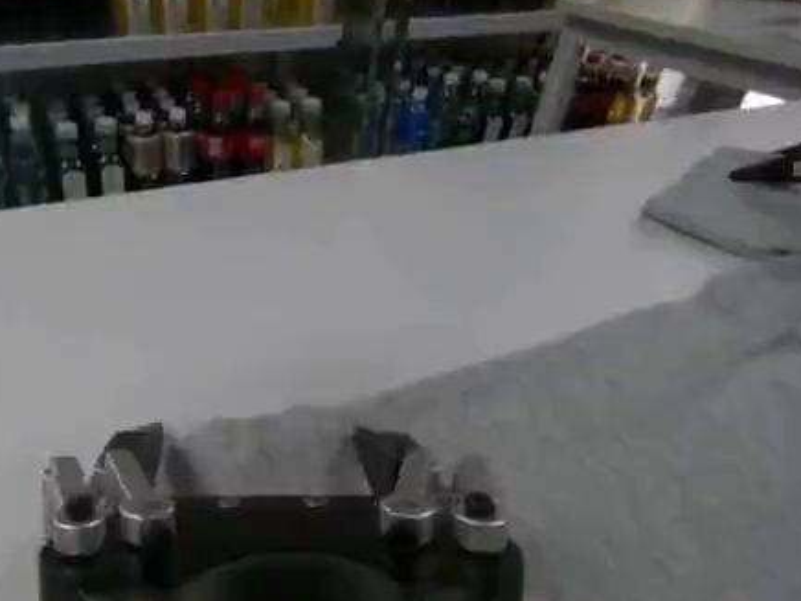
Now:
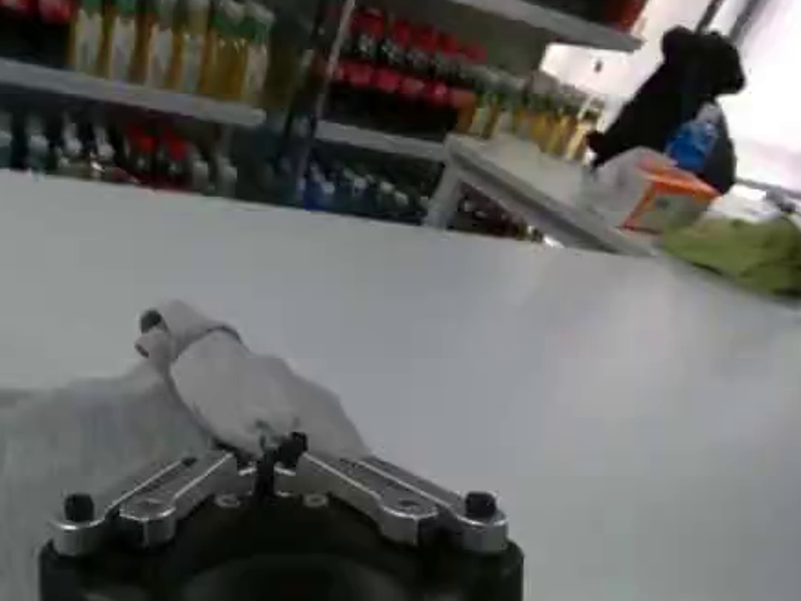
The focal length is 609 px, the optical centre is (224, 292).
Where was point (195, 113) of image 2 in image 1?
[265, 47]
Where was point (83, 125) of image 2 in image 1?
[144, 92]
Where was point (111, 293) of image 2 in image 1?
[484, 329]
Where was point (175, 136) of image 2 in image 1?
[244, 77]
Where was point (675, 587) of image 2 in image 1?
out of view
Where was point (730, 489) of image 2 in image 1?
out of view
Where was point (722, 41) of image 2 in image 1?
out of view
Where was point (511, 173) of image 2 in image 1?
[662, 22]
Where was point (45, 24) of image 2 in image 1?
out of view
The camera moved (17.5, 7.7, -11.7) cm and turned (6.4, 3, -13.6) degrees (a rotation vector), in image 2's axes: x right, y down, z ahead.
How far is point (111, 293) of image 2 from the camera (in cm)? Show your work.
Match in image 1: (484, 329)
Lens distortion: small
With the camera's turn undone = (484, 329) rotated by (-6.4, -3, 13.6) degrees = (428, 453)
Disparity in x = 428 - 111 = 317 px
Pixels from centre = 428 - 224 = 204 px
Depth = (focal length * move right - pixels from centre * move ahead) / disparity = (609 * 17.5 - 204 * (-11.7)) / 317 = (10657.5 - (-2386.8)) / 317 = 13044.3 / 317 = 41.1 cm
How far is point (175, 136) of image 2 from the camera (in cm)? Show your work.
Match in image 1: (244, 77)
Lens distortion: small
With the camera's turn undone = (244, 77) rotated by (-6.4, -3, 13.6) degrees = (253, 157)
Disparity in x = 253 - 175 = 78 px
Pixels from centre = 253 - 224 = 29 px
Depth = (focal length * move right - pixels from centre * move ahead) / disparity = (609 * 17.5 - 29 * (-11.7)) / 78 = (10657.5 - (-339.3)) / 78 = 10996.8 / 78 = 141.0 cm
